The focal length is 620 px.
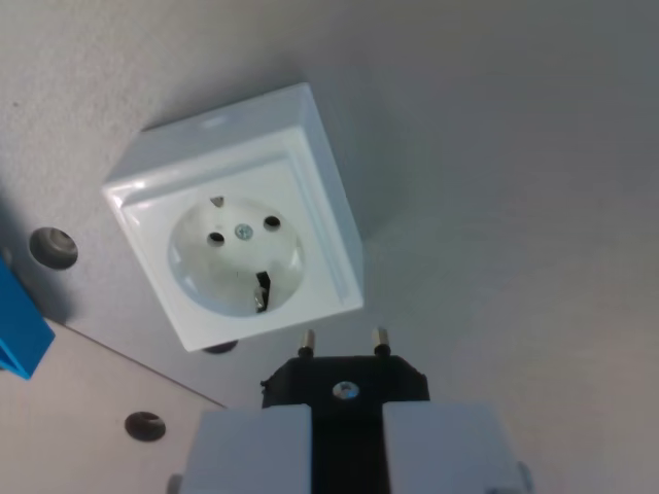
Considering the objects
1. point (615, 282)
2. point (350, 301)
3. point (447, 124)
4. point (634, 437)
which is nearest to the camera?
point (350, 301)

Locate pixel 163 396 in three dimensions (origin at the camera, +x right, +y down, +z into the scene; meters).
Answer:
(-0.070, 0.062, 0.276)

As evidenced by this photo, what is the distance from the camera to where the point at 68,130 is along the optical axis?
0.737 feet

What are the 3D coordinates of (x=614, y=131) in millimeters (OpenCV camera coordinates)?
(99, -41, 220)

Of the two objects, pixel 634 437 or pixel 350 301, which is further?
pixel 634 437

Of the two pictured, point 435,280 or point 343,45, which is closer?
point 343,45

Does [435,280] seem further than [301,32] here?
Yes

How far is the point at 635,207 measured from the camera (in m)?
0.23

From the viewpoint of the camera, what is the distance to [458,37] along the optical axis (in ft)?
0.68

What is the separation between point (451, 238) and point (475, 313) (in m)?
0.04

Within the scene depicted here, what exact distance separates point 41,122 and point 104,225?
1.64 inches

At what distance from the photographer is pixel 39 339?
0.25 meters

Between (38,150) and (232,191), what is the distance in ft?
0.30

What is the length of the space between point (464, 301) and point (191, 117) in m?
0.12

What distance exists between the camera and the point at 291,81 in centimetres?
21.5

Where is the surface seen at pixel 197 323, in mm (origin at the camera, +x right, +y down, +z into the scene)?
(-40, 23, 202)

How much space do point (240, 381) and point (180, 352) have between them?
0.03m

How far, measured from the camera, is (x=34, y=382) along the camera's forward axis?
27.4cm

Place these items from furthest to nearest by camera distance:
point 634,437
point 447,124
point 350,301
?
point 634,437, point 447,124, point 350,301

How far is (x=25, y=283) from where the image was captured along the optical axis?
9.93 inches

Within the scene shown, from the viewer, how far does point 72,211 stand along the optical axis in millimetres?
238

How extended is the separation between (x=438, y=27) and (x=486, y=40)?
16 mm

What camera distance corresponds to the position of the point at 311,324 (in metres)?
0.26
